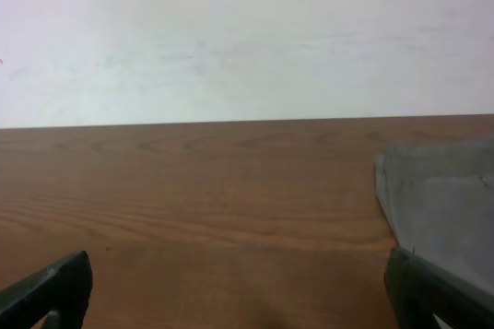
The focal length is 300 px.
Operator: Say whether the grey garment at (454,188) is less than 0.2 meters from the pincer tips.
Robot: no
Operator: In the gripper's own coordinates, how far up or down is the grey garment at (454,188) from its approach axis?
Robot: 0.105 meters down
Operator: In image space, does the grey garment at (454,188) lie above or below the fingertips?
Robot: above
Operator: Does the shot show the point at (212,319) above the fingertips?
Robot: no
